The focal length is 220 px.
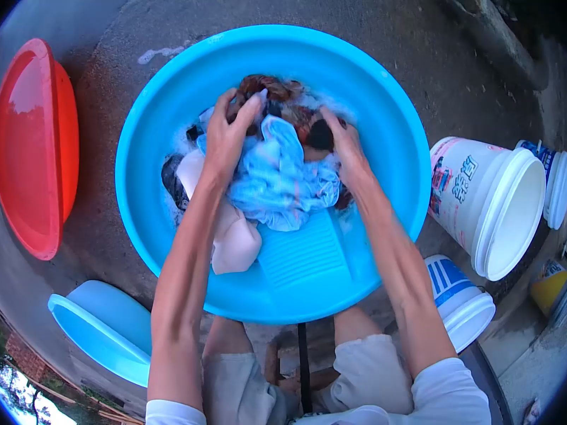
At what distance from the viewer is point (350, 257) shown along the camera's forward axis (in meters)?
0.406

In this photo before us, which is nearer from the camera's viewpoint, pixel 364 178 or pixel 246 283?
pixel 364 178

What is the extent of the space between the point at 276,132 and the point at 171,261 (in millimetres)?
216

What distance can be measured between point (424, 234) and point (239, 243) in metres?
0.500

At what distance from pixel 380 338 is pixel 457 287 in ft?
1.140

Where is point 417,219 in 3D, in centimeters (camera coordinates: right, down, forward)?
(21.7, 1.1, 30.5)

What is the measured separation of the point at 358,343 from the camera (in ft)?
0.932

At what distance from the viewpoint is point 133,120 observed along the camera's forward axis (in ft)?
0.738

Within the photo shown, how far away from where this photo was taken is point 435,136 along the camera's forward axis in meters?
0.404

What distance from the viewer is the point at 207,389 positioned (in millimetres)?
201

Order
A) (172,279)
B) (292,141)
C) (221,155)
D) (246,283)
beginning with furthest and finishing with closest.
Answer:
(246,283), (292,141), (221,155), (172,279)

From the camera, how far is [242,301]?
1.301 ft

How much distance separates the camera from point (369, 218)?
0.309 metres

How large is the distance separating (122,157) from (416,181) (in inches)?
17.25

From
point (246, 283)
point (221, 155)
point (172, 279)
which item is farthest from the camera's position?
point (246, 283)

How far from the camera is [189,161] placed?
0.327m

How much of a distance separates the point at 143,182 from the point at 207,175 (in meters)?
0.134

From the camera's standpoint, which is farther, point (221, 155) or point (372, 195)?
point (372, 195)

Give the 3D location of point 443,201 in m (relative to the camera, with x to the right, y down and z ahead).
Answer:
(0.332, -0.023, 0.361)

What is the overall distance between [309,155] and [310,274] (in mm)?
211

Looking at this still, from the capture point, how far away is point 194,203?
263 millimetres

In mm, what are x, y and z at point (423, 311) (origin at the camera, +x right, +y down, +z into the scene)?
(186, 130, 223)
